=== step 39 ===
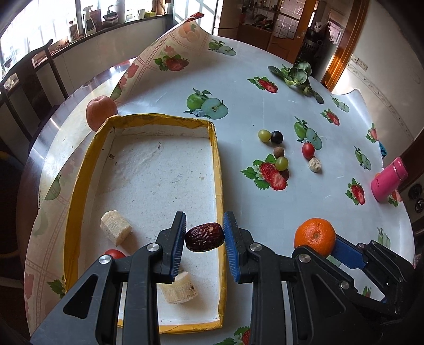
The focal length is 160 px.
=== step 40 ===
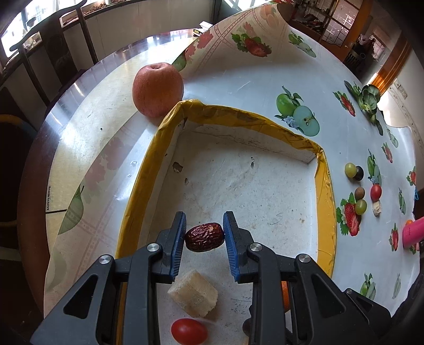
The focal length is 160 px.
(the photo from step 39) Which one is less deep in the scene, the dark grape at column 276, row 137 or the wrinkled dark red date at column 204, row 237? The nearer one is the wrinkled dark red date.
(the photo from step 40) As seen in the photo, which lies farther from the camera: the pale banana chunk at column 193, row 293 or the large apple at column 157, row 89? My answer is the large apple.
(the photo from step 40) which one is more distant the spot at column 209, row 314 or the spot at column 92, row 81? That would be the spot at column 92, row 81.
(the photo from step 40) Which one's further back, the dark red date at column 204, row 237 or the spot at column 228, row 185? Looks like the spot at column 228, row 185.
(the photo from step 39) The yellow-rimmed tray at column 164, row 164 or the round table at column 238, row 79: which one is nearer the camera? It's the yellow-rimmed tray.
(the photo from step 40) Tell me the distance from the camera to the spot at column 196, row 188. I'd say 0.166 meters.
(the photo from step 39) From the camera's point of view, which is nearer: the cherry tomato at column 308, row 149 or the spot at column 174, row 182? The spot at column 174, row 182 is closer to the camera.
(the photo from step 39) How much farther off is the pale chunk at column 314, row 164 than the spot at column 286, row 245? Around 0.075 meters deeper.
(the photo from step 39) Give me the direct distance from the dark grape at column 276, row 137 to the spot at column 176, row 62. My estimate is 0.325 meters.
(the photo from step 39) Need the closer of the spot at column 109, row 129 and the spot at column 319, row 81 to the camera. Looks like the spot at column 109, row 129.
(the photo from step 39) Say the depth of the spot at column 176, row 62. Roughly 0.366 meters from the viewpoint.
